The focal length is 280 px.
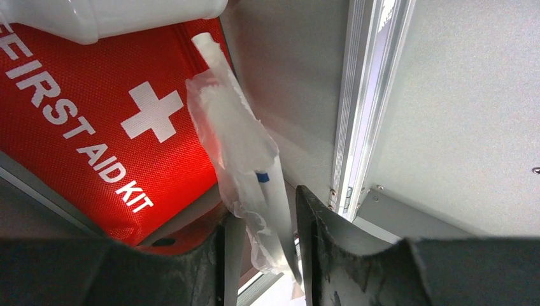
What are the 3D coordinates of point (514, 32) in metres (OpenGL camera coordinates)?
(0.083, 0.043, -0.094)

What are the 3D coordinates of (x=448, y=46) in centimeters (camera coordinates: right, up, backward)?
(7.0, 4.4, -10.8)

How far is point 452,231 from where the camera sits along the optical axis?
0.20 m

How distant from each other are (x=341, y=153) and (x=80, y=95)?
131mm

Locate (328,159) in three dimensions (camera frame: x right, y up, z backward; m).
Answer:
(0.033, -0.002, -0.160)

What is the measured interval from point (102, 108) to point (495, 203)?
0.724 feet

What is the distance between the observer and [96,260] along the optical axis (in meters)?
0.03

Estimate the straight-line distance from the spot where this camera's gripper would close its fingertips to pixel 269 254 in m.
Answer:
0.04

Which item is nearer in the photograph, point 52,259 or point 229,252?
point 52,259

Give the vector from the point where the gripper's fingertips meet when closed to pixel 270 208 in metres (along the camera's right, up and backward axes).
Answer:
(0.000, -0.002, 0.040)

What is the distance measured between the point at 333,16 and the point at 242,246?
10.6cm

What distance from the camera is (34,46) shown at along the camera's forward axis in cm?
10.9

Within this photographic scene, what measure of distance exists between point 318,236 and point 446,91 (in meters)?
0.09

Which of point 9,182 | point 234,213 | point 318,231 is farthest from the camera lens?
point 9,182

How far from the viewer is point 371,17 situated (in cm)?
9.2

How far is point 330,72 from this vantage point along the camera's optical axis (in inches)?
4.72

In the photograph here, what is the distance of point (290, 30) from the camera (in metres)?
0.12

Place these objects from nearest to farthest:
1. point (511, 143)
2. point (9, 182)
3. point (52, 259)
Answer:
point (52, 259) < point (511, 143) < point (9, 182)

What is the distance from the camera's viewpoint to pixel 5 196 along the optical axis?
0.14m

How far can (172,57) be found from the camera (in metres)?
0.15

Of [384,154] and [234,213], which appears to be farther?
[384,154]

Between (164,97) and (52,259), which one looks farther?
(164,97)

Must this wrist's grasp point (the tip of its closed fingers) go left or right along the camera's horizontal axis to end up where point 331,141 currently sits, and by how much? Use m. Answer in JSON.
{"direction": "right", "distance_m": 0.032}

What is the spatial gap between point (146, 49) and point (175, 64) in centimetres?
1.8

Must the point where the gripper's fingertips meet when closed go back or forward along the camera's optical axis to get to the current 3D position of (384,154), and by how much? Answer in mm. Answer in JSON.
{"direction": "forward", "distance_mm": 33}

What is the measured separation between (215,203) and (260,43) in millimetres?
138

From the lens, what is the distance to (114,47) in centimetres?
12.8
